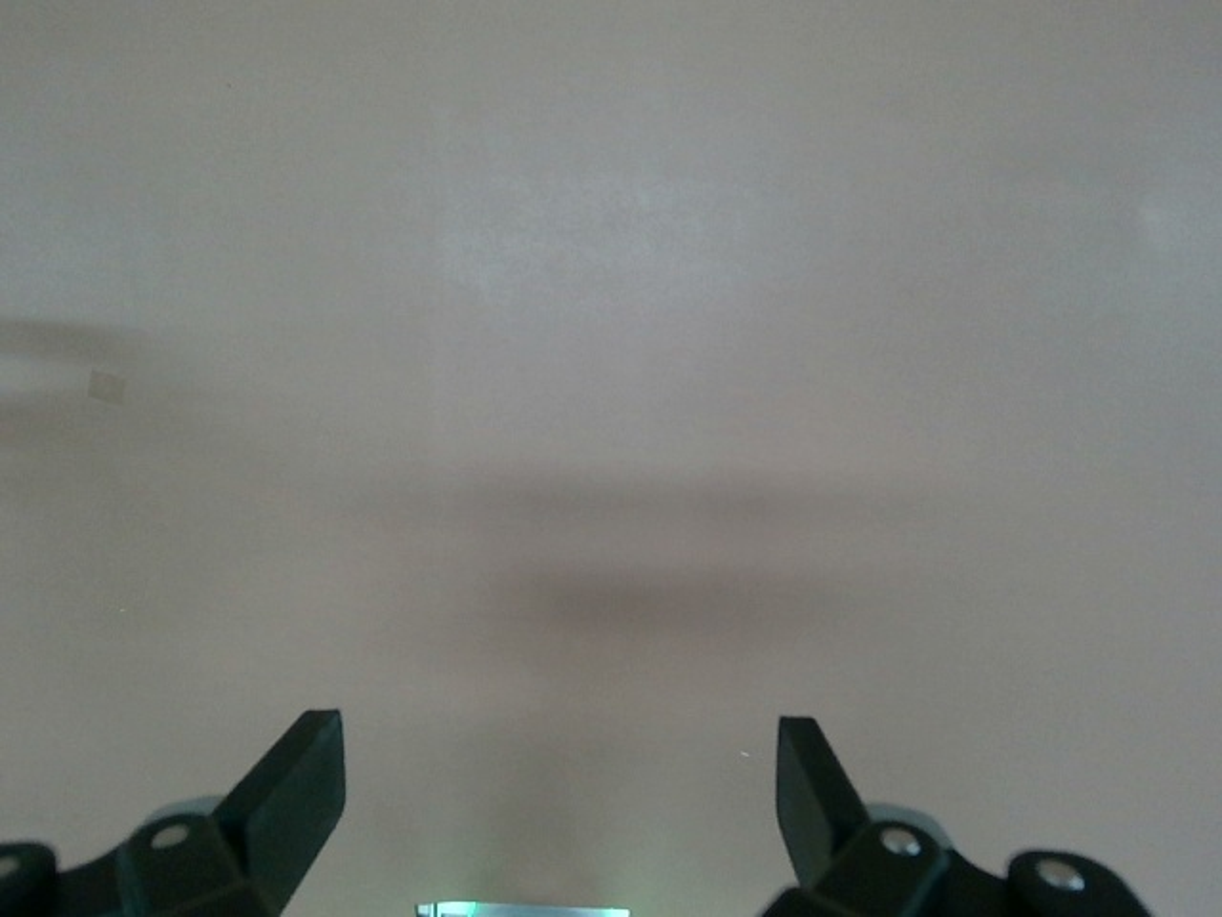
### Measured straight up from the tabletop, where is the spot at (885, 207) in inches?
0.0

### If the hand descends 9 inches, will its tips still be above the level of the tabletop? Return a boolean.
true

